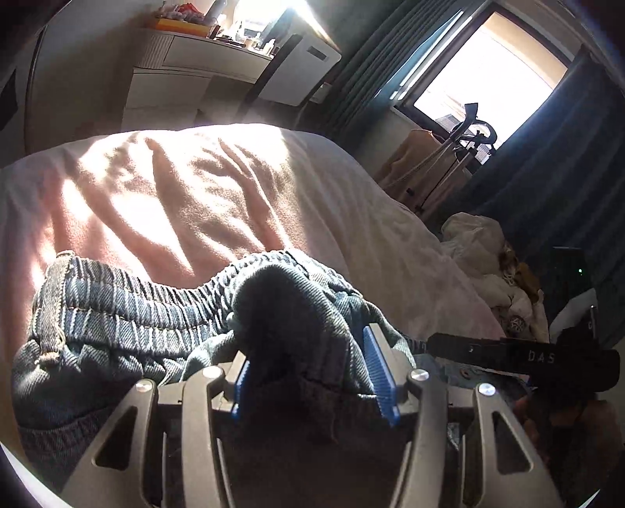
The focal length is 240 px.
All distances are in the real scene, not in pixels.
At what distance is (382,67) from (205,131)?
4.431 ft

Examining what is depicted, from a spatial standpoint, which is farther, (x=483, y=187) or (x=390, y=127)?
(x=390, y=127)

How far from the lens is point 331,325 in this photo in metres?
0.100

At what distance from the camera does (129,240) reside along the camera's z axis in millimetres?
123

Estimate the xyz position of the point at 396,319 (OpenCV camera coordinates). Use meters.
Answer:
(0.093, 0.058, 0.248)

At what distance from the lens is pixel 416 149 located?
3.570 feet

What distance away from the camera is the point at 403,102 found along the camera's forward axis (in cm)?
119.9

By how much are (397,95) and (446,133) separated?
0.377 meters

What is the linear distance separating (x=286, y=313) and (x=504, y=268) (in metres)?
1.173

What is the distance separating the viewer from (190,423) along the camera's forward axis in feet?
0.171

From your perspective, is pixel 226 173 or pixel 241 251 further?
pixel 226 173

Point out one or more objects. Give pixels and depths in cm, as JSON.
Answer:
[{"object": "denim jeans", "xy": [129, 324], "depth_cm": 9.0}, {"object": "elastic waistband", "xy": [156, 308], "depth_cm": 10.7}]

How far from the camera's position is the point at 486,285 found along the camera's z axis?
0.760 meters

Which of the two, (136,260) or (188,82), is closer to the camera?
(136,260)

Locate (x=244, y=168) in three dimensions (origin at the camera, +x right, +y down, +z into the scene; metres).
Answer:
(-0.068, -0.100, 0.221)

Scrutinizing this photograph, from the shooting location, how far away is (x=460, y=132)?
2.743ft

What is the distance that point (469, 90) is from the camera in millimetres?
917

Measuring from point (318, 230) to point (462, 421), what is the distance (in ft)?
0.701
